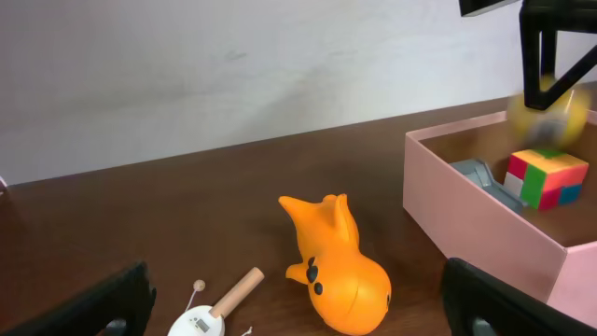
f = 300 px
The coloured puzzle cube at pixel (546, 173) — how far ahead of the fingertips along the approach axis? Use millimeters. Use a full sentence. The approach-axis offset between the TCP and the coloured puzzle cube at pixel (546, 173) is 214 mm.
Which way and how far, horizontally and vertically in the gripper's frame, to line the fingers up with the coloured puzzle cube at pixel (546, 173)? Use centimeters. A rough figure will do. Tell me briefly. Move the gripper 26 cm right and 7 cm down.
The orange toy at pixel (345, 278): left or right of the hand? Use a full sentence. The lateral correction needed for the orange toy at pixel (345, 278) is to the right.
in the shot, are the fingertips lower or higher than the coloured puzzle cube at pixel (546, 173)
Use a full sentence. In the shot, the fingertips appear lower than the coloured puzzle cube at pixel (546, 173).
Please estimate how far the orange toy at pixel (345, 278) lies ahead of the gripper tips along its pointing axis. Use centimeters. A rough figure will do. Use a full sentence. The orange toy at pixel (345, 278) lies ahead of the gripper tips, along the gripper axis, by 9 cm.
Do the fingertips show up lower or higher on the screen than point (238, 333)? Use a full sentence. The fingertips are higher in the image.
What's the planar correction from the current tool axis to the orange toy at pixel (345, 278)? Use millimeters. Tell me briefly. You'd move 35 mm right and 99 mm down.
